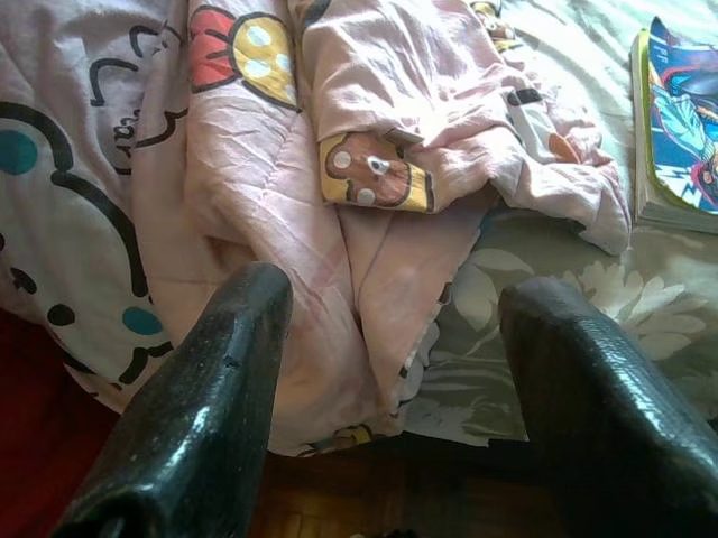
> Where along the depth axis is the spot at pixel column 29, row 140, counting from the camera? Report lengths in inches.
10.9 in.
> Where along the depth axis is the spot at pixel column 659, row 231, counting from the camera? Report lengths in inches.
11.5 in.
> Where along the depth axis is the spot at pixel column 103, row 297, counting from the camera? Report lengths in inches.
12.2 in.
